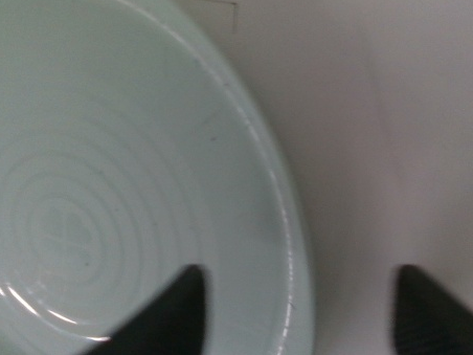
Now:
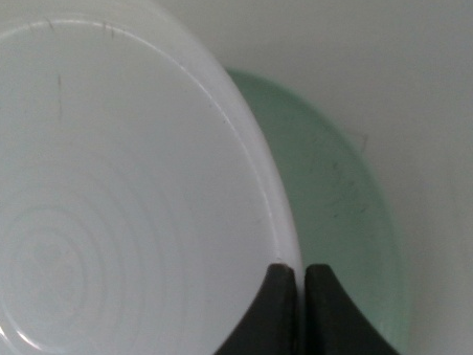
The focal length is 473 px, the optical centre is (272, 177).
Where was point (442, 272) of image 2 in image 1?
[384, 192]
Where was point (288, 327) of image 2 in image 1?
on the gripper
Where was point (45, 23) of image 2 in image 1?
out of view
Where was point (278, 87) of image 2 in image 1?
out of view
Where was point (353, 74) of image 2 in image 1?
out of view
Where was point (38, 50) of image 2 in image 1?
out of view
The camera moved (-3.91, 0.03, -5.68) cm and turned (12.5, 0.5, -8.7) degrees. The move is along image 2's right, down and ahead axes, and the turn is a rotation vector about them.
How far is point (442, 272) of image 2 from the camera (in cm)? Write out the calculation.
Same point in image 1: (384, 192)
Lens distortion: small
Without the rotation = (384, 192) rotated by (-12.5, -0.5, 8.7) degrees = (372, 315)
Shift in x = 372 - 442 = -70 px
Pixels from centre = 372 - 272 = 100 px
Depth = (focal length * move right - pixels from centre * move ahead) / shift = (473 * (-3.91) - 100 * (-5.68)) / (-70) = (-1849.43 - (-568)) / (-70) = -1281.43 / (-70) = 18.3 cm
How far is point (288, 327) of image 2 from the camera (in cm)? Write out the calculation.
Same point in image 1: it moves with the camera, so can't triangulate
Depth: about 8.8 cm
